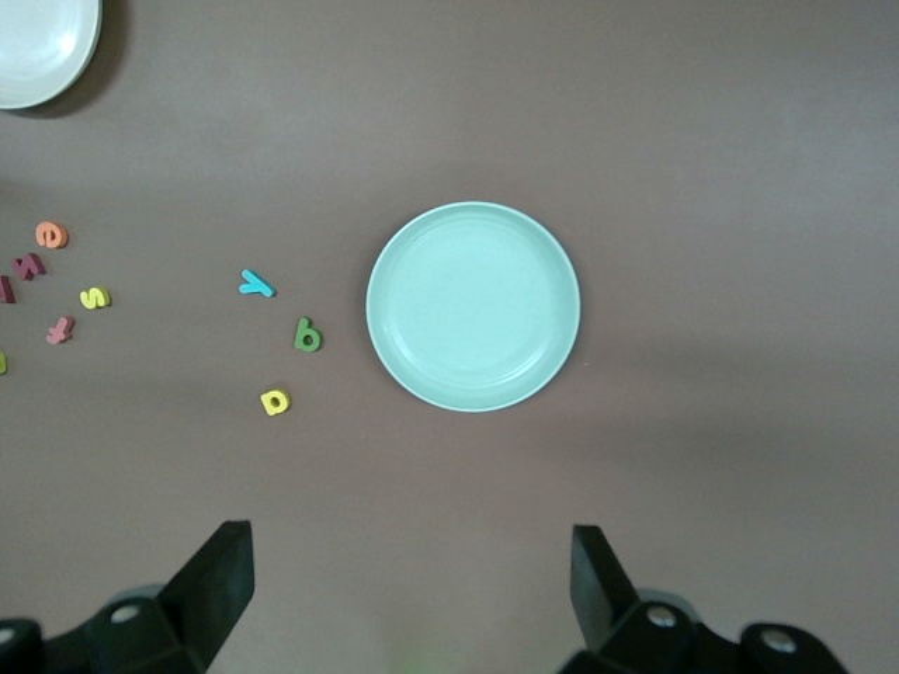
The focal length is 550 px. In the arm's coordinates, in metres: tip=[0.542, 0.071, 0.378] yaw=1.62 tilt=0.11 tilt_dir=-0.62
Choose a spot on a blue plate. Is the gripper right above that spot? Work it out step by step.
Blue plate: at (472, 305)
Going straight down, the gripper lands at: (463, 323)
Offset right in the image ~ 0.009 m
Offset up in the image ~ 0.018 m
Image right, in the arm's axes = (cos(yaw), sin(yaw)) = (cos(1.62), sin(1.62)) = (-0.049, 0.999)
Image up, in the arm's axes = (-sin(yaw), cos(yaw)) = (-0.999, -0.049)
Move = offset right * image right + offset up * image up = 0.009 * (-0.049, 0.999) + 0.018 * (-0.999, -0.049) = (-0.018, 0.008) m
New position = tip + move = (0.542, 0.071) + (-0.018, 0.008) = (0.524, 0.079) m
Length of the move = sqrt((-0.018)**2 + 0.008**2) = 0.01970 m
Lined up (within 0.02 m)? 0.01970 < 0.02, so yes
